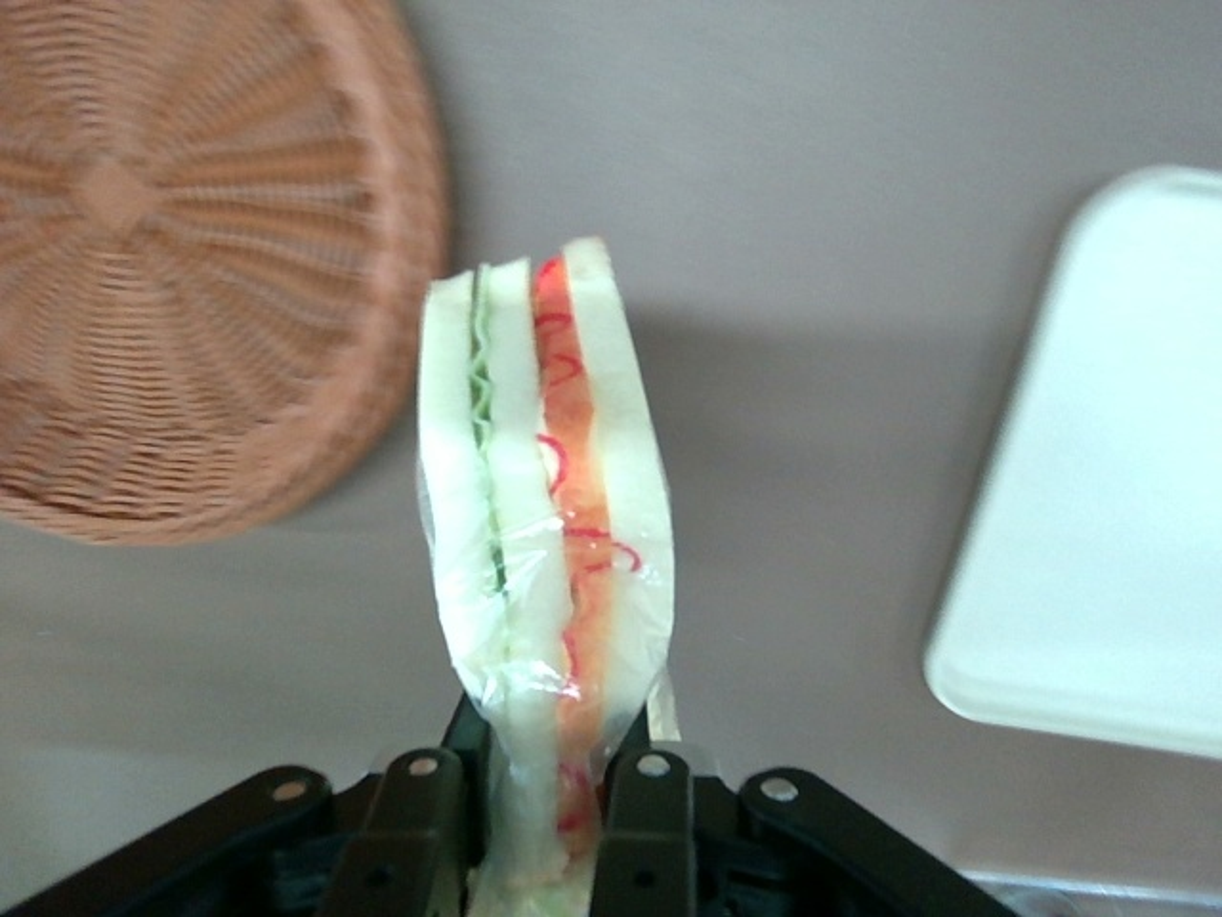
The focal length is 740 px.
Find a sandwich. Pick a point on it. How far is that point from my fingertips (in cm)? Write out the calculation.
Where the fingertips would meet: pixel (561, 706), depth ≈ 16.3 cm
Sandwich: pixel (543, 575), depth ≈ 13.8 cm
Forward = object depth − fingertip depth = 13.8 − 16.3 = -2.5 cm
Right of the fingertips ≈ -0.1 cm
Down from the fingertips ≈ -3.2 cm
Total distance = √(forward² + right² + down²) = √((-2.5)² + (-0.1)² + (-3.2)²) = 4.1 cm
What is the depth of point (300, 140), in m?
0.30
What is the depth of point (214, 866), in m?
0.09
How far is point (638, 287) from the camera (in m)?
0.33
